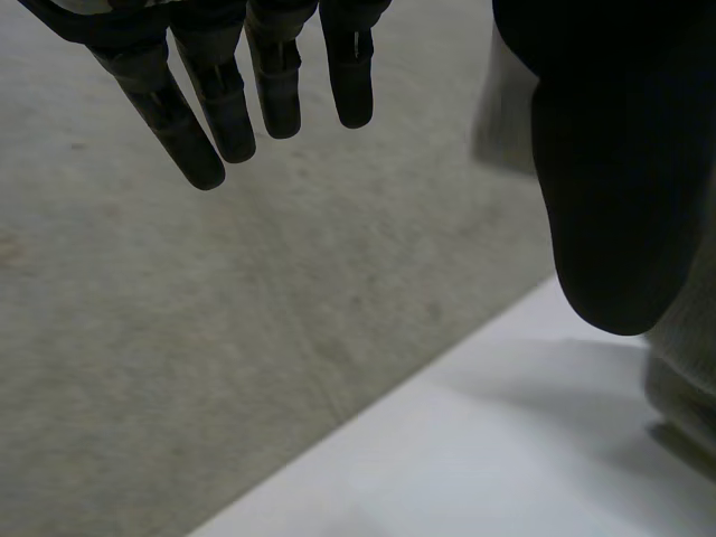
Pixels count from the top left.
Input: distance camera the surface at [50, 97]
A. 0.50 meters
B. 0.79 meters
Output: A. 0.50 meters
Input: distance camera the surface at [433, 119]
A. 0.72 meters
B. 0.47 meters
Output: A. 0.72 meters
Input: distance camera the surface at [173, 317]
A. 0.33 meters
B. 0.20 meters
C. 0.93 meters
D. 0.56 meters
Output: D. 0.56 meters
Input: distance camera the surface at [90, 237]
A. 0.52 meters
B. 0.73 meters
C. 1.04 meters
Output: A. 0.52 meters
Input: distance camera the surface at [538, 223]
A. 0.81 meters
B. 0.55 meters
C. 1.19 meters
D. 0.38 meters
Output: A. 0.81 meters
